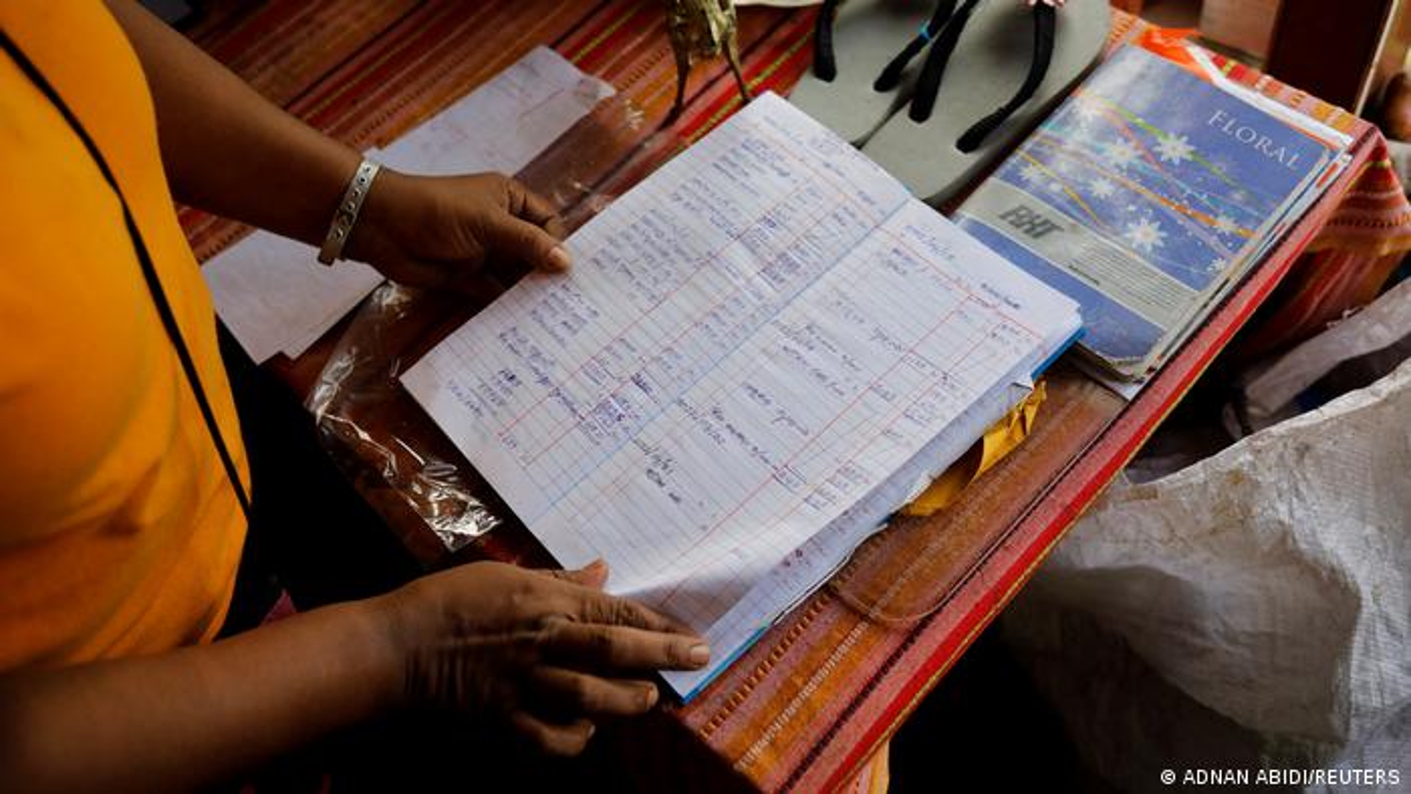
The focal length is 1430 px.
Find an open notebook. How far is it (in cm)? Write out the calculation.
Location: (742, 373)
Edges: (488, 476), (1008, 265)
Apparent span = √((1008 - 488)² + (476 - 265)²) = 561 px
Physical span ≈ 29.7 cm
Depth = focal length × physical span / apparent span = 1430 × 29.7 / 561 = 75.7 cm
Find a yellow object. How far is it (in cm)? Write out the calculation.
Location: (980, 456)
Edges: (904, 514), (1045, 395)
Apparent span = √((1045 - 904)² + (514 - 395)²) = 185 px
Physical span ≈ 9.5 cm
Depth = focal length × physical span / apparent span = 1430 × 9.5 / 185 = 73.4 cm
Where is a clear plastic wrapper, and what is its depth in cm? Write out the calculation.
Location: (424, 319)
Edges: (363, 496), (617, 97)
Apparent span = √((617 - 363)² + (496 - 97)²) = 473 px
Physical span ≈ 26.8 cm
Depth = focal length × physical span / apparent span = 1430 × 26.8 / 473 = 81.0 cm
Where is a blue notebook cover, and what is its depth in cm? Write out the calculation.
Location: (1145, 200)
Edges: (1012, 260), (1291, 127)
Apparent span = √((1291 - 1012)² + (260 - 127)²) = 309 px
Physical span ≈ 17.4 cm
Depth = focal length × physical span / apparent span = 1430 × 17.4 / 309 = 80.5 cm
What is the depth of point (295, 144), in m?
0.797
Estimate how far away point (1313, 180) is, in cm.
80.2
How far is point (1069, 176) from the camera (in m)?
0.820
